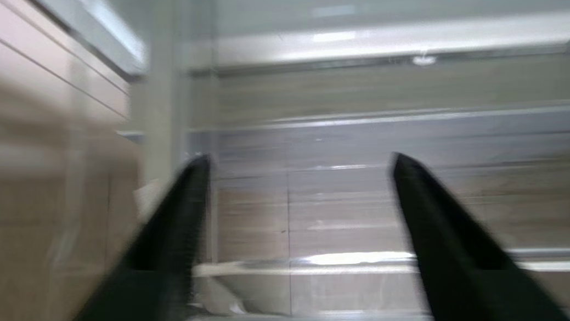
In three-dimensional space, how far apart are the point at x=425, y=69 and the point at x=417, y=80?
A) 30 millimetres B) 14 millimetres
B)
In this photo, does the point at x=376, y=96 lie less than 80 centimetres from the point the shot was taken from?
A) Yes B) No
A)
